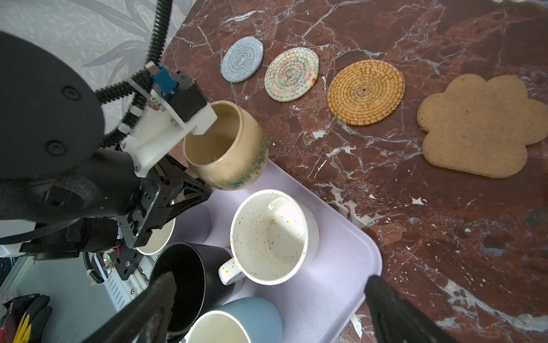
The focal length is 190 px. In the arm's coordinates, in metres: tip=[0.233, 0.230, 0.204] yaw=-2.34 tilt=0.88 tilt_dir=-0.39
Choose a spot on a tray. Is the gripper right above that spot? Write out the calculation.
Tray: pixel (334, 267)
Going straight down, the gripper lands at: (322, 258)
Offset right in the image ~ 0.015 m
Offset up in the image ~ -0.009 m
Image right, in the arm's axes = (cos(yaw), sin(yaw)) = (cos(-2.34), sin(-2.34)) = (-0.696, -0.718)
Image up, in the arm's axes = (-sin(yaw), cos(yaw)) = (0.718, -0.696)
Move = offset right * image right + offset up * image up = 0.015 * (-0.696, -0.718) + (-0.009) * (0.718, -0.696) = (-0.017, -0.005) m
Goal = tip + move = (0.233, 0.230) + (-0.017, -0.005) = (0.216, 0.225) m
Length of the move = sqrt((-0.017)**2 + (-0.005)**2) = 0.018 m
Lined up (within 0.02 m)? 0.018 < 0.02, so yes
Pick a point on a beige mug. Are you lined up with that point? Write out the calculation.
Beige mug: pixel (234, 154)
Going straight down, the gripper lands at: (322, 258)
Offset right in the image ~ -0.066 m
Offset up in the image ~ 0.103 m
Image right, in the arm's axes = (cos(yaw), sin(yaw)) = (cos(-2.34), sin(-2.34)) = (-0.696, -0.718)
Image up, in the arm's axes = (-sin(yaw), cos(yaw)) = (0.718, -0.696)
Move = offset right * image right + offset up * image up = -0.066 * (-0.696, -0.718) + 0.103 * (0.718, -0.696) = (0.120, -0.024) m
Goal = tip + move = (0.233, 0.230) + (0.120, -0.024) = (0.353, 0.206) m
Length of the move = sqrt(0.120**2 + (-0.024)**2) = 0.122 m
Lined up (within 0.02 m)? 0.122 >= 0.02, so no
